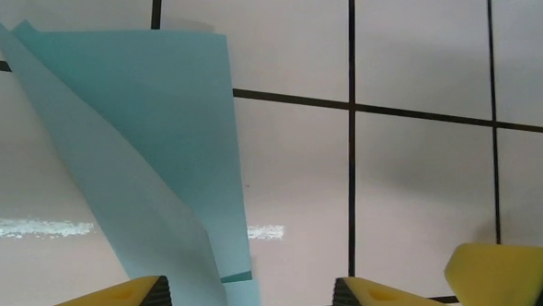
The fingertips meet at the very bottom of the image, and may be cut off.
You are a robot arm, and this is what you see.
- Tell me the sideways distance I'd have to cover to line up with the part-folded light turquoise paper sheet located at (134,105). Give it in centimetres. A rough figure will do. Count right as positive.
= -5
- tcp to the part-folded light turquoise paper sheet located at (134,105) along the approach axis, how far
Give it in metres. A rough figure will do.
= 0.08
